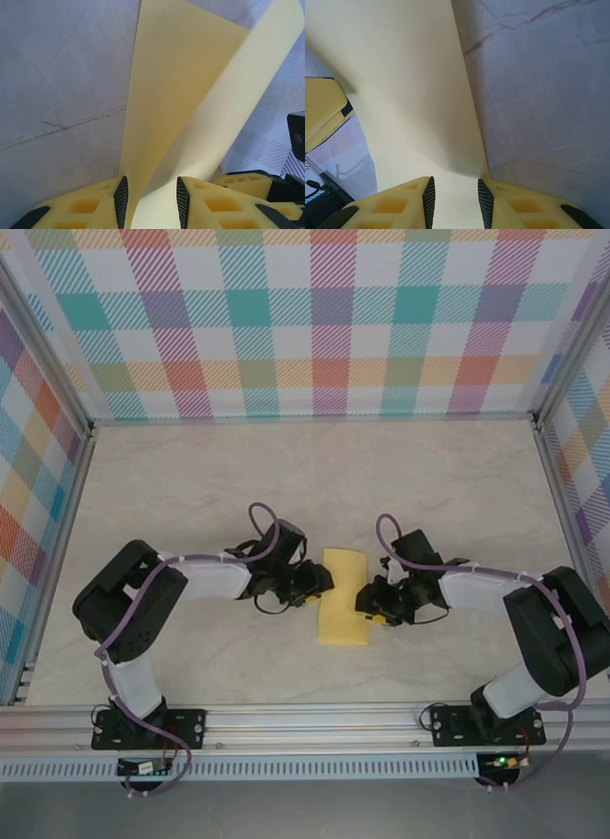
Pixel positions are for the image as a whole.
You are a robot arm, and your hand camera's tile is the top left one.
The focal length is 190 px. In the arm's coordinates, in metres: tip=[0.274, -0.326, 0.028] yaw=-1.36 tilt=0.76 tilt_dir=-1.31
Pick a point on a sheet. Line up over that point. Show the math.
Sheet: at (181, 95)
Spot straight below the gripper: (140, 177)
Offset right in the picture ≈ 0.027 m
Offset up in the picture ≈ 0.039 m
Picture right, in the arm's axes = (cos(yaw), sin(yaw)) = (cos(-1.36), sin(-1.36)) = (0.209, -0.978)
Picture up, in the arm's axes = (-sin(yaw), cos(yaw)) = (0.978, 0.209)
Move = offset right × picture right + offset up × picture up = 0.027 × (0.209, -0.978) + 0.039 × (0.978, 0.209) = (0.044, -0.018) m
New position = tip + move = (0.274, -0.326) + (0.044, -0.018) = (0.318, -0.344) m
Length of the move = √(0.044² + (-0.018)²) = 0.048 m
Lined up already (within 0.02 m)? 0.048 ≥ 0.02, so no
